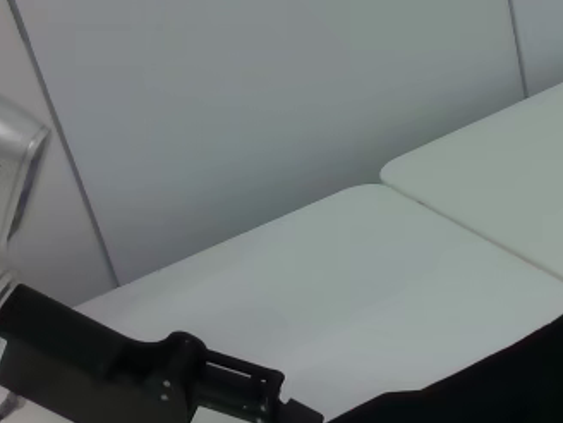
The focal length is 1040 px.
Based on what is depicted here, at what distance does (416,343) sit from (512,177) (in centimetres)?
20.8

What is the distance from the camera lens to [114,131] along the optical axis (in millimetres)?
805

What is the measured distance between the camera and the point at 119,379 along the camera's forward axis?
0.463 metres

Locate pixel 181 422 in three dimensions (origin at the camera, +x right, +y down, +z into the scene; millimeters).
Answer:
(-44, 92, 473)

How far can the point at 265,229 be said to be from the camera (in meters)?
0.801

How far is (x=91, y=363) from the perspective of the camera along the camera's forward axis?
46.2 cm

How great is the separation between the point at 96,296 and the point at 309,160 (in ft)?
0.667

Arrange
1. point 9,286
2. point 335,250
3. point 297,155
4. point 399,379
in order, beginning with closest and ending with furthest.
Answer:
point 9,286 → point 399,379 → point 335,250 → point 297,155

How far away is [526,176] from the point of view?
2.507ft

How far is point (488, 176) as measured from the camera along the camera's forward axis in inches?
30.74

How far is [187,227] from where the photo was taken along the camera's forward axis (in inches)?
33.73

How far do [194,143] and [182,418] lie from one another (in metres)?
0.390

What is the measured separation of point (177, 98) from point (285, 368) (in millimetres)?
275

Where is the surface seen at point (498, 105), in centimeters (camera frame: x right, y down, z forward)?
(19.7, -9.5, 92.7)

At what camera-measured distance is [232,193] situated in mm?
861

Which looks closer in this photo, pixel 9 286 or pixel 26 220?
pixel 9 286

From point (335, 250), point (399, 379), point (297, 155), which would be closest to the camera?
point (399, 379)

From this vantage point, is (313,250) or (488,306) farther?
(313,250)

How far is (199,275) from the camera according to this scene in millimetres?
761

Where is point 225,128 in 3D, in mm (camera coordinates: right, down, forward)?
(-45, -67, 837)

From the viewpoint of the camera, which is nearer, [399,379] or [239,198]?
[399,379]

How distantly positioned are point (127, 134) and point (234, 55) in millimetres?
103

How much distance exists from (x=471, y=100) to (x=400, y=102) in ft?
0.235
